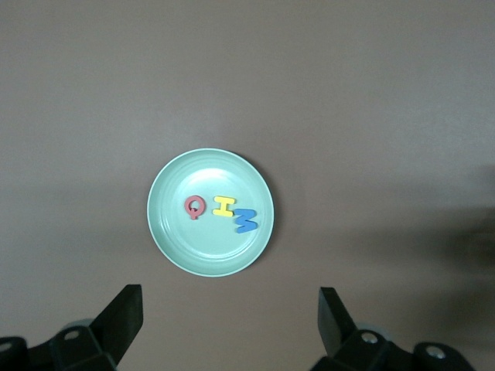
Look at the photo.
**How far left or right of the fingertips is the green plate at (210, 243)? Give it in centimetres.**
5.3 centimetres left

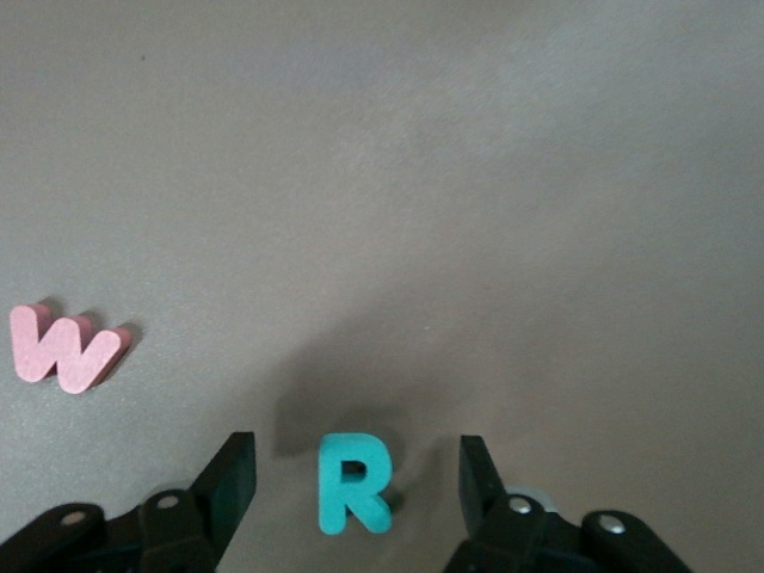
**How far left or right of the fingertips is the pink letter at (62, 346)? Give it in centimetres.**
9.8 centimetres left

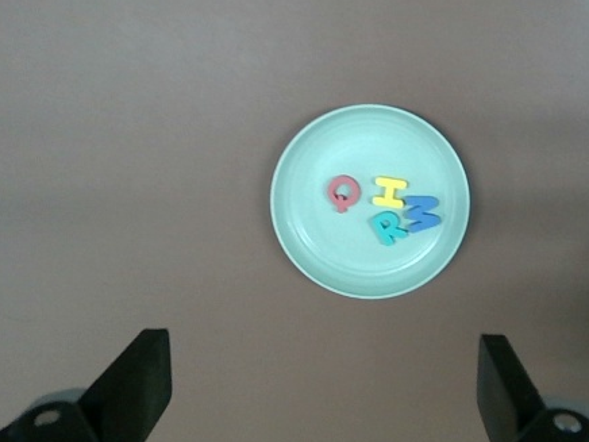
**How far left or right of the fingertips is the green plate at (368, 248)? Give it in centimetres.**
2.0 centimetres right

